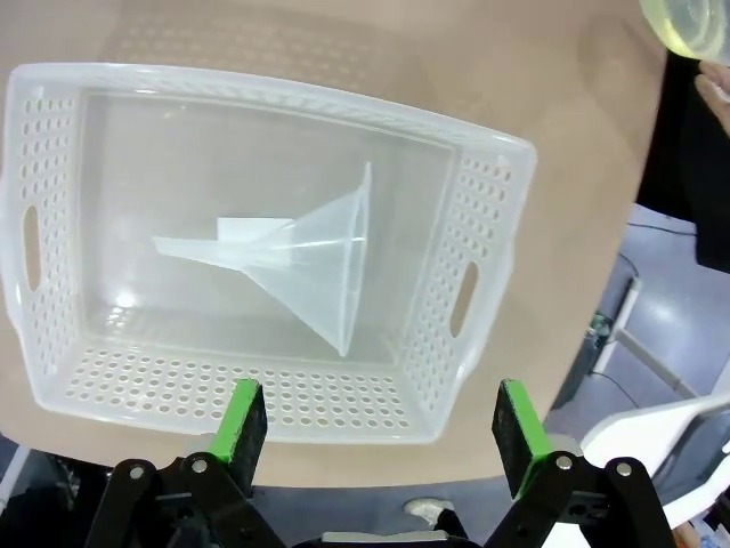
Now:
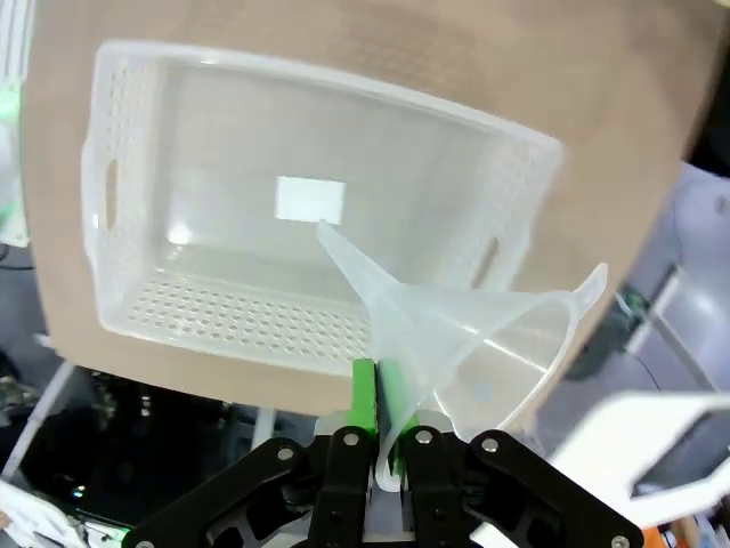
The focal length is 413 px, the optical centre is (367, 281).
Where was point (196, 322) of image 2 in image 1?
[142, 395]
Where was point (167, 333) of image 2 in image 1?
[110, 410]
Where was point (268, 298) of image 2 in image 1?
[220, 361]
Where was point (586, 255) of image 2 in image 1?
[565, 273]
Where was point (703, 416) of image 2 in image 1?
[693, 421]
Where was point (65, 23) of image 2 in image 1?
out of view
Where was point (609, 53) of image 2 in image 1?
[569, 53]
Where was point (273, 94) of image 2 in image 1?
[208, 123]
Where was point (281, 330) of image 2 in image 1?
hidden
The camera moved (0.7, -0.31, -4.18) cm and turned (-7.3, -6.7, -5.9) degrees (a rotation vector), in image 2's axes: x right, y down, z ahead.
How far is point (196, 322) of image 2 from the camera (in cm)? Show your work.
Same point in image 1: (142, 395)
Lens distortion: too large to triangulate
Estimated depth ≈ 30.9 cm
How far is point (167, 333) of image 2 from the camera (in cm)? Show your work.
Same point in image 1: (110, 410)
Lens distortion: too large to triangulate
Estimated depth ≈ 29.1 cm
